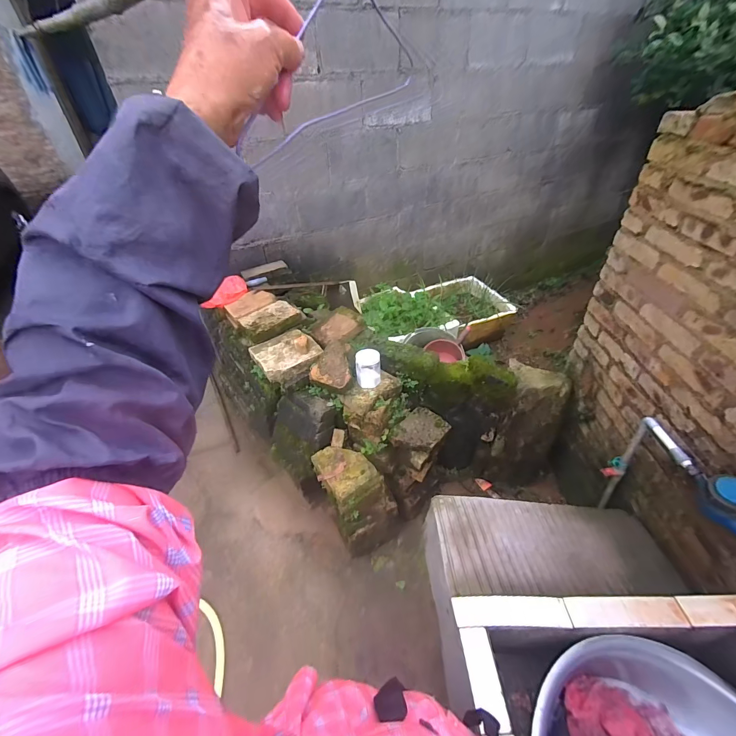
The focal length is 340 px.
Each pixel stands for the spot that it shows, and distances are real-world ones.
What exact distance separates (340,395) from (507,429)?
69.7 cm

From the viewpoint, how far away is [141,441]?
207 mm

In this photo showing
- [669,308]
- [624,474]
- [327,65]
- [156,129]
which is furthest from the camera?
[327,65]

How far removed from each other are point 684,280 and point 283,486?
64.37 inches

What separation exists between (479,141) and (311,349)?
166.5 cm

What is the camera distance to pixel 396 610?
1.228 m

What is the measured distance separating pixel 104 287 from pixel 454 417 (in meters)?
1.336

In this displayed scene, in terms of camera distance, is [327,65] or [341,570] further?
[327,65]

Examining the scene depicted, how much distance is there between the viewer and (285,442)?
1.371m

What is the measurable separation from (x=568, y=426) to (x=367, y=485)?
2.962 ft

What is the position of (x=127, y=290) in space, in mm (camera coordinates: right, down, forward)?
(-145, -47, 205)

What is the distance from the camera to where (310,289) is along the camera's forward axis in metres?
1.925

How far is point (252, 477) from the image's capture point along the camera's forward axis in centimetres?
165.3

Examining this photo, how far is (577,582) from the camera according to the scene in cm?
83.6

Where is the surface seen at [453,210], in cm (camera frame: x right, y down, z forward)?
(55.0, -100.7, 218.5)

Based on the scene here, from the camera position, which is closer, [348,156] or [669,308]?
[669,308]

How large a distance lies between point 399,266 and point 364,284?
10.14 inches

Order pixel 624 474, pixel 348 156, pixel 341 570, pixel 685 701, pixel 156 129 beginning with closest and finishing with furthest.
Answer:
pixel 156 129 → pixel 685 701 → pixel 624 474 → pixel 341 570 → pixel 348 156

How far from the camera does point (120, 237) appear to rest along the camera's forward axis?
192 mm

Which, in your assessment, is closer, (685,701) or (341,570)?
(685,701)

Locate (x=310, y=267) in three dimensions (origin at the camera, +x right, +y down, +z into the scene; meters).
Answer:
(-0.324, -0.561, 1.907)

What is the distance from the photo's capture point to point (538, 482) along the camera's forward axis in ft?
5.308

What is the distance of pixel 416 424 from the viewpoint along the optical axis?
51.69 inches
